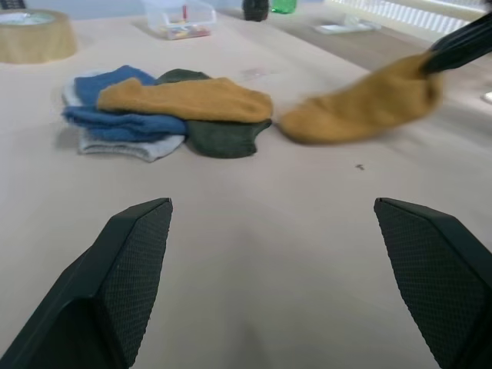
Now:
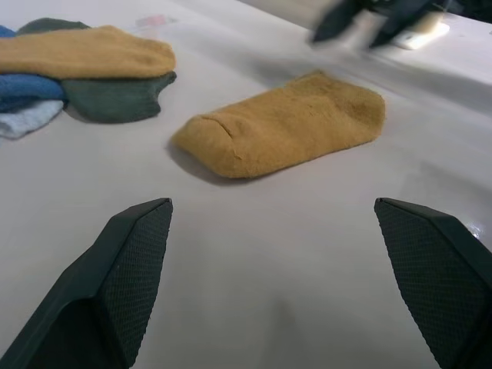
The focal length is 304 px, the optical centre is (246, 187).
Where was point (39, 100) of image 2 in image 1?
[169, 134]
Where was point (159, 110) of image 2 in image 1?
[255, 150]
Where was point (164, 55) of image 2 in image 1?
[264, 105]
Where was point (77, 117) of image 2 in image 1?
[193, 150]
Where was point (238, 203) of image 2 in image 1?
[312, 237]
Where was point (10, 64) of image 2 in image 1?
[155, 107]
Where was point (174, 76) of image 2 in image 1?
[270, 122]
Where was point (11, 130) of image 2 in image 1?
[148, 155]
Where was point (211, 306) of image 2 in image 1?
[280, 315]
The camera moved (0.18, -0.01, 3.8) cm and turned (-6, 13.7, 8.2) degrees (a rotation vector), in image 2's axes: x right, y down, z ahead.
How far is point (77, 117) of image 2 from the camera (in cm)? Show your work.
Match in image 1: (193, 150)
Lens distortion: small
Without the rotation = (193, 150) rotated by (6, -13.7, -8.2) degrees = (104, 127)
Disparity in x = 104 - 77 = 27 px
Pixels from centre = 104 - 246 = -142 px
Depth = (focal length · move right - pixels from centre · move ahead) / disparity = (304 · 0.18 - (-142) · 3.8) / 27 = (54.72 - (-539.6)) / 27 = 594.32 / 27 = 22.0 cm
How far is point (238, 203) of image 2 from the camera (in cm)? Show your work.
Match in image 1: (312, 237)
Lens distortion: small
Without the rotation = (312, 237) rotated by (6, -13.7, -8.2) degrees = (242, 199)
Disparity in x = 242 - 238 = 4 px, too small to triangulate
Depth ≈ 16.7 cm
